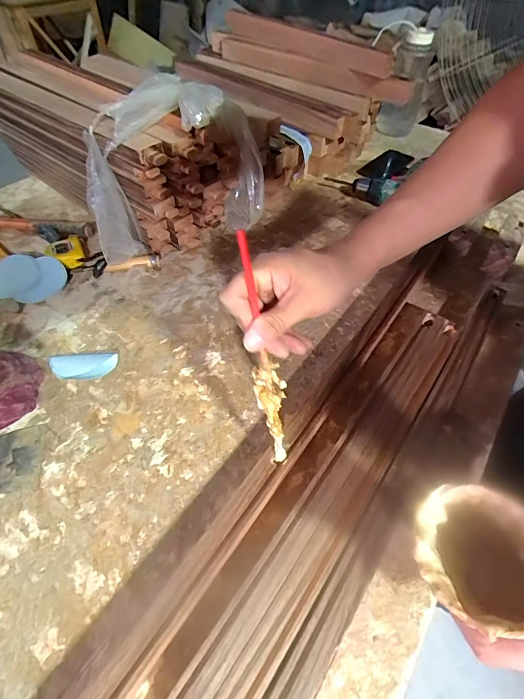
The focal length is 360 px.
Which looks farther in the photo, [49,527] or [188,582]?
[49,527]

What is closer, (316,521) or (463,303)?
(316,521)

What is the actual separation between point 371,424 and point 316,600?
19.5 centimetres

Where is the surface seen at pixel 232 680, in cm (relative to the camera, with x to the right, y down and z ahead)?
(-2.4, 27.0, 29.4)

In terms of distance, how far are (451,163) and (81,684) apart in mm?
578

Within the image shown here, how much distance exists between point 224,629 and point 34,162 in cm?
96.2

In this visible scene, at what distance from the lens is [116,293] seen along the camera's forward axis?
626 millimetres

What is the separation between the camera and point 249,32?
938 millimetres

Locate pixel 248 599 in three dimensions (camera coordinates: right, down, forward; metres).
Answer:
(-0.012, 0.228, 0.329)

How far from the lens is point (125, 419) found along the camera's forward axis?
486 millimetres

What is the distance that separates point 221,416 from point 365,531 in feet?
0.733

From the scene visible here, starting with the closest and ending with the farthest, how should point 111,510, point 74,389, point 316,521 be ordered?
point 316,521
point 111,510
point 74,389

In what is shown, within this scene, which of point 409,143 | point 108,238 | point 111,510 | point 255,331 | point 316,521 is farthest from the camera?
point 409,143

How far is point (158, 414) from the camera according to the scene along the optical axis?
0.490 m

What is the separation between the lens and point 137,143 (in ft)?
1.735

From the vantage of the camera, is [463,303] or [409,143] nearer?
[463,303]

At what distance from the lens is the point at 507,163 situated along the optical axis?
0.328 meters

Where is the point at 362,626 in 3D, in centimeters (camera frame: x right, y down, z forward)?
(9.8, 27.2, 35.3)

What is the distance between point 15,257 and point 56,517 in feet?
1.554

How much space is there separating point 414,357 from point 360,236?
23.9 cm

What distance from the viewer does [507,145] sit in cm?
32.3

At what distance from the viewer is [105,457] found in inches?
17.79

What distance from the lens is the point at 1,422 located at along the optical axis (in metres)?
0.447
